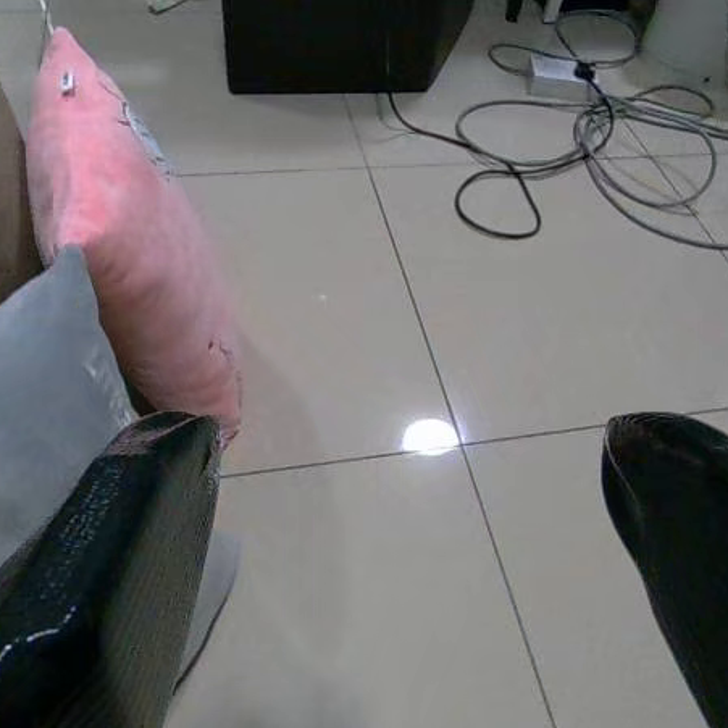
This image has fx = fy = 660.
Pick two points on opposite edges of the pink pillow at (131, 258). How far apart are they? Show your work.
Physical size ≈ 39.5 cm
Edge pixels: (36, 88), (232, 439)
Apparent size = √((232 - 36)² + (439 - 88)²) = 402 px
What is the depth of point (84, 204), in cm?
46.5
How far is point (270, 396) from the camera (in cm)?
80.3
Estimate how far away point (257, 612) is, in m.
0.66
